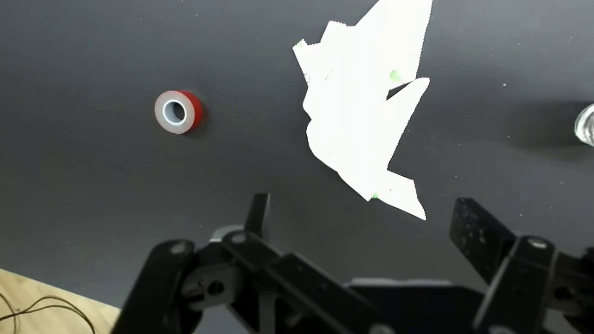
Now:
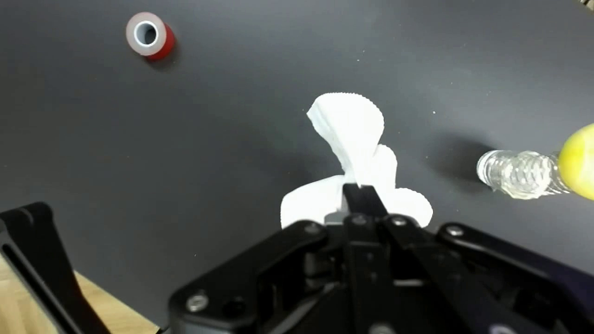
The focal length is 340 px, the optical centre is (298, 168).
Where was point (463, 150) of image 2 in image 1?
[551, 115]
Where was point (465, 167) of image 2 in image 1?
[558, 133]
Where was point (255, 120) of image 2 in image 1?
[306, 156]
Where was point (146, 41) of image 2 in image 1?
[178, 117]
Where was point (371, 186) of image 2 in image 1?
moved
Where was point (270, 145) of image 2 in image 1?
[330, 176]
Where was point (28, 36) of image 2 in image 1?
[76, 148]
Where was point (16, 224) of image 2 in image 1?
out of view
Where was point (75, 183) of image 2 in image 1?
hidden
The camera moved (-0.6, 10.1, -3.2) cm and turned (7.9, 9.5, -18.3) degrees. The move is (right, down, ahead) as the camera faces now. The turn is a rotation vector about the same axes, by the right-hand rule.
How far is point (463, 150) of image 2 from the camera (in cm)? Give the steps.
Match in image 1: (551, 115)
Lens distortion: small
With the camera's turn undone = (551, 115) rotated by (-7.9, -9.5, 18.3) degrees = (470, 230)
Shift in y = 230 - 150 = 80 px
Pixels from centre = 230 - 168 = 62 px
Depth = (focal length × move down - pixels from centre × move ahead) / shift = (340 × 10.1 - 62 × (-3.2)) / 80 = (3434 - (-198.4)) / 80 = 3632.4 / 80 = 45.4 cm
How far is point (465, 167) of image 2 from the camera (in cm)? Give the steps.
Match in image 1: (558, 133)
Lens distortion: small
With the camera's turn undone = (558, 133) rotated by (-7.9, -9.5, 18.3) degrees = (472, 248)
Shift in y = 248 - 167 = 81 px
Pixels from centre = 248 - 168 = 80 px
Depth = (focal length × move down - pixels from centre × move ahead) / shift = (340 × 10.1 - 80 × (-3.2)) / 81 = (3434 - (-256)) / 81 = 3690 / 81 = 45.6 cm
